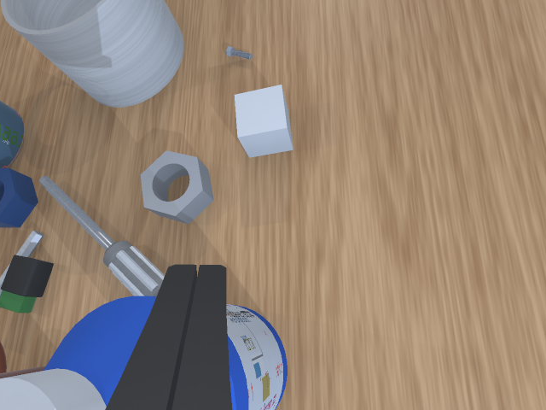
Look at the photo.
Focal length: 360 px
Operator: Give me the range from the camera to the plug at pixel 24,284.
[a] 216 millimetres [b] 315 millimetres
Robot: a
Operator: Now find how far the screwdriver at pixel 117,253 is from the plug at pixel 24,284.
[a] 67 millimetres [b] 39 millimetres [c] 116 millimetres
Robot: a
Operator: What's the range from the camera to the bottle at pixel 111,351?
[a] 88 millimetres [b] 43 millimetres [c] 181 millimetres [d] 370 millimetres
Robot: a
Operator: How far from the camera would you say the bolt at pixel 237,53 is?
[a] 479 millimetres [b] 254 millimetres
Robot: b
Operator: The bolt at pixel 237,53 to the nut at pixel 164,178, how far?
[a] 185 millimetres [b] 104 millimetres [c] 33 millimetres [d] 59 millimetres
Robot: b
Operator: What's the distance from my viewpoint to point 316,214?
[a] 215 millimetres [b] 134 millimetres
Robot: a
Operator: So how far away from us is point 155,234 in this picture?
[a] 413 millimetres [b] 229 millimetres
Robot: b
